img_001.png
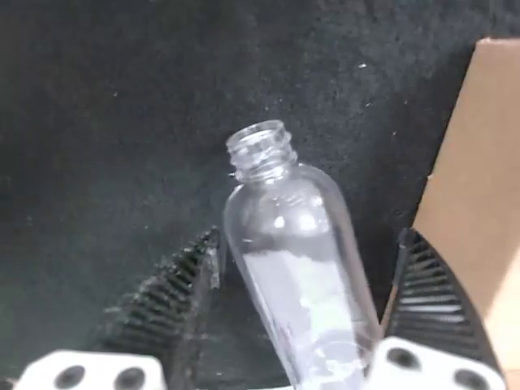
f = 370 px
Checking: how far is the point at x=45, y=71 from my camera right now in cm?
about 11.9 cm
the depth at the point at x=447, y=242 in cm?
about 12.9 cm
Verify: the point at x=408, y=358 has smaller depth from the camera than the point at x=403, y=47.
yep
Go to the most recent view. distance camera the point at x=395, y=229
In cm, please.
about 15.7 cm
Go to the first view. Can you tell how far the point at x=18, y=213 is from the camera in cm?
about 13.7 cm
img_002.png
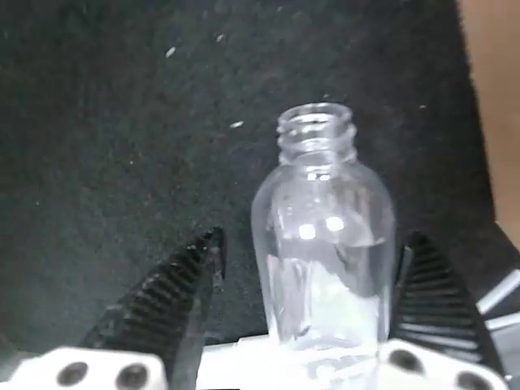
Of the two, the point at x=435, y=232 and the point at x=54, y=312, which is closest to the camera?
the point at x=435, y=232
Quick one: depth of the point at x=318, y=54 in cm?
about 10.8 cm
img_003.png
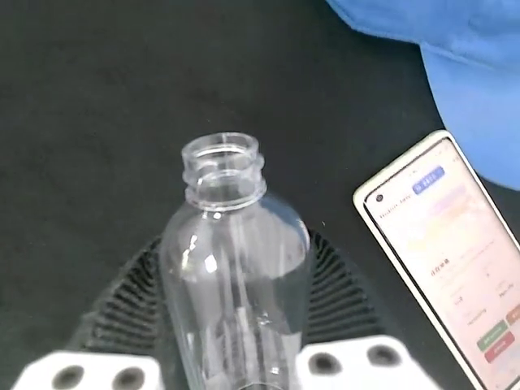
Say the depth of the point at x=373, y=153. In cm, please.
about 21.2 cm
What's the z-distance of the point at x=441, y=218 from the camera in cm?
about 21.7 cm
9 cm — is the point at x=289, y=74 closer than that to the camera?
nope
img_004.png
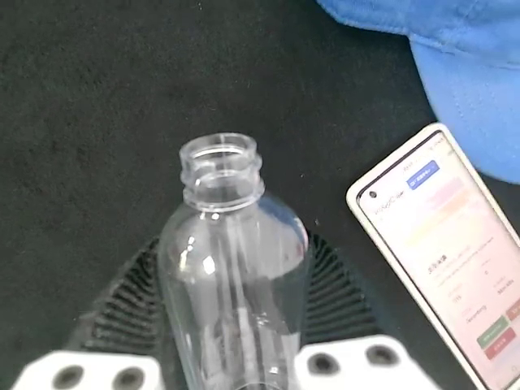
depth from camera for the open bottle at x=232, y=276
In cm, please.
about 10.8 cm
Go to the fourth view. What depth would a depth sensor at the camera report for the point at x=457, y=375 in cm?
about 21.7 cm
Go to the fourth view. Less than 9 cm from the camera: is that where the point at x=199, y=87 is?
nope
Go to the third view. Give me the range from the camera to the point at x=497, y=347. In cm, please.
about 22.4 cm
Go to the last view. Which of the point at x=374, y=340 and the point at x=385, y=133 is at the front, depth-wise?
the point at x=374, y=340
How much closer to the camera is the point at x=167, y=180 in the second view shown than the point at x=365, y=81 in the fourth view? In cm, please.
7.6 cm
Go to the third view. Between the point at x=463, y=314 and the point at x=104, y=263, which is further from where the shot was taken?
the point at x=463, y=314
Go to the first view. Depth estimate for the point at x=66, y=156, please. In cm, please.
about 13.0 cm
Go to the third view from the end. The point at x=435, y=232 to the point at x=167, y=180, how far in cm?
about 10.0 cm
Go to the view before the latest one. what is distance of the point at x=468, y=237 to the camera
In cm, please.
about 22.1 cm
